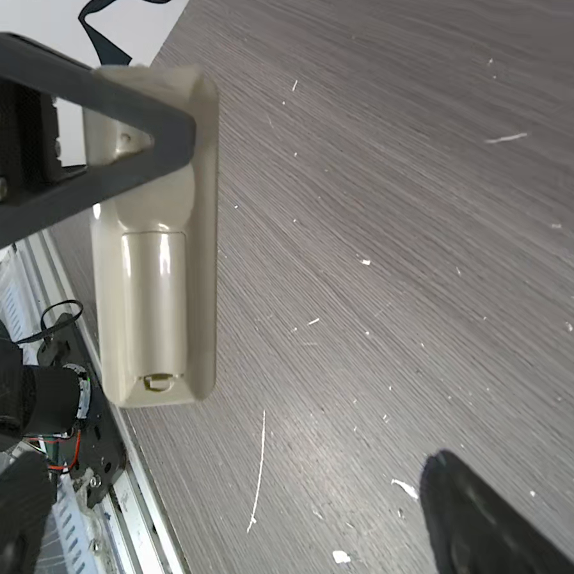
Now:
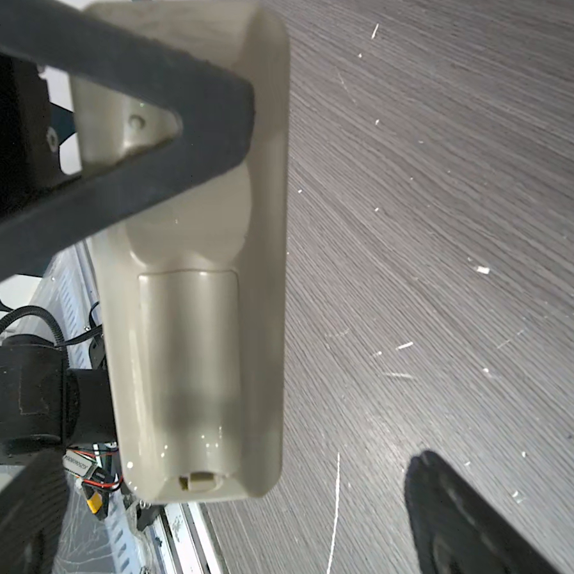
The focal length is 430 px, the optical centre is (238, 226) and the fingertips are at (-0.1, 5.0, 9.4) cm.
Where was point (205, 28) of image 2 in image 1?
[167, 84]
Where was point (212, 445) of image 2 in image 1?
[167, 353]
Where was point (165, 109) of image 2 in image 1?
[143, 131]
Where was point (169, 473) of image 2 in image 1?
[137, 374]
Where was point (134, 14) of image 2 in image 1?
[123, 74]
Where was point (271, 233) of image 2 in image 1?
[206, 211]
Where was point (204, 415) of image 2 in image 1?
[162, 331]
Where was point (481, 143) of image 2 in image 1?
[366, 172]
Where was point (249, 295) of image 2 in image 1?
[192, 251]
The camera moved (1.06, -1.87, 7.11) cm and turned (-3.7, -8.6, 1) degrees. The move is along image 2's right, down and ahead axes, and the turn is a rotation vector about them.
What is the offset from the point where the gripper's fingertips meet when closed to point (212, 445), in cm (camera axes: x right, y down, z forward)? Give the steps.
In image 1: (167, 353)
Lens distortion: small
Without the rotation = (167, 353) rotated by (3.7, 8.6, -1) degrees = (235, 323)
Disparity in y = 323 - 445 = -122 px
Pixels from centre = 323 - 226 = 97 px
Depth = (focal length * move down - pixels from centre * move ahead) / disparity = (430 * (-1.87) - 97 * 7.11) / (-122) = (-804.1 - 689.67) / (-122) = -1493.77 / (-122) = 12.2 cm
Right of the camera ≈ -0.7 cm
Down from the camera ≈ 5.8 cm
From the fingertips = (right, down, depth) - fingertips = (-0.7, 5.8, 12.2) - (-0.1, 5.0, 9.4) = (-0.6, 0.8, 2.8) cm
Between the fingers? no
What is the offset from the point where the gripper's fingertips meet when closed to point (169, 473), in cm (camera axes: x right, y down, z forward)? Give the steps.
In image 1: (137, 374)
Lens distortion: small
Without the rotation = (137, 374) rotated by (3.7, 8.6, -1) degrees = (207, 342)
Disparity in y = 342 - 473 = -131 px
Pixels from centre = 342 - 226 = 116 px
Depth = (focal length * move down - pixels from centre * move ahead) / disparity = (430 * (-1.87) - 116 * 7.11) / (-131) = (-804.1 - 824.76) / (-131) = -1628.86 / (-131) = 12.4 cm
Right of the camera ≈ -2.0 cm
Down from the camera ≈ 6.7 cm
From the fingertips = (right, down, depth) - fingertips = (-2.0, 6.7, 12.4) - (-0.1, 5.0, 9.4) = (-1.9, 1.7, 3.0) cm
Between the fingers? no
